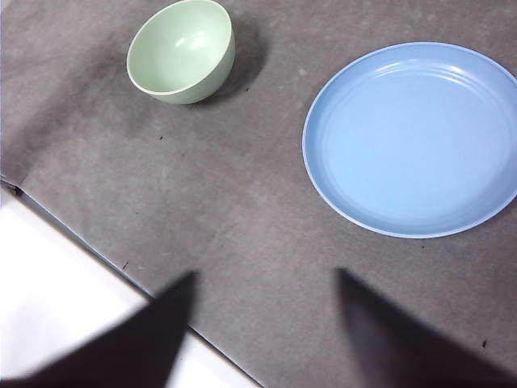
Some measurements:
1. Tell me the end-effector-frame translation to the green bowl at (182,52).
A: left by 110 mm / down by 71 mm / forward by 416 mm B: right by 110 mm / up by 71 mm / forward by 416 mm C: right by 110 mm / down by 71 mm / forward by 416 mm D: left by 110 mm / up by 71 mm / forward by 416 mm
D: left by 110 mm / up by 71 mm / forward by 416 mm
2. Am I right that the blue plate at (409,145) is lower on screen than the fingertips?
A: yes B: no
B: no
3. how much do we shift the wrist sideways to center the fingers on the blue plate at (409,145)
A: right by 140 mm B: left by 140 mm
A: right by 140 mm
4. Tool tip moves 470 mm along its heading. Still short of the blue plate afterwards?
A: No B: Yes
A: No
